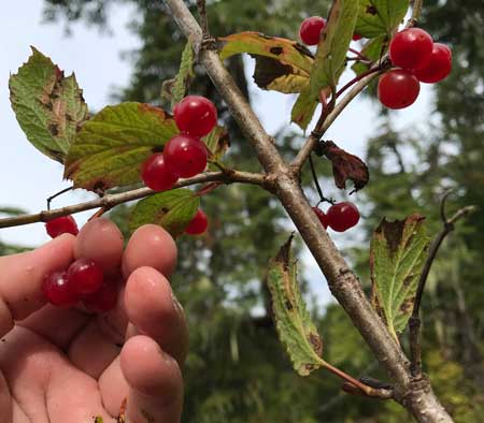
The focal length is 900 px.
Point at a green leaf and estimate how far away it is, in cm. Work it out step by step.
Location: (293, 314)
Opposite edges: (279, 250), (309, 373)
Span in pixels = √((309 − 279)² + (373 − 250)²) = 127 px
Actual span ≈ 3.2 cm
Depth = focal length × actual span / span in pixels = 900 × 3.2 / 127 = 22.7 cm
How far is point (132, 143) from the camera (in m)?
0.219
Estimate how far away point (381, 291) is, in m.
0.223
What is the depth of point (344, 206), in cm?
26.2
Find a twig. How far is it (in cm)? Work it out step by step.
Location: (424, 278)
Opposite edges: (413, 375), (450, 190)
Span in pixels = √((450 − 413)² + (375 − 190)²) = 189 px
Actual span ≈ 4.1 cm
Depth = focal length × actual span / span in pixels = 900 × 4.1 / 189 = 19.5 cm
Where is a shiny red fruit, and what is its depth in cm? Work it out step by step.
Location: (411, 48)
Opposite edges: (390, 59), (430, 37)
Span in pixels = √((430 − 390)² + (59 − 37)²) = 46 px
Actual span ≈ 1.1 cm
Depth = focal length × actual span / span in pixels = 900 × 1.1 / 46 = 21.5 cm
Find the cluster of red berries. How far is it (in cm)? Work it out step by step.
Location: (182, 145)
Opposite edges: (156, 190), (209, 100)
Span in pixels = √((209 − 156)² + (190 − 100)²) = 104 px
Actual span ≈ 2.5 cm
Depth = focal length × actual span / span in pixels = 900 × 2.5 / 104 = 21.6 cm
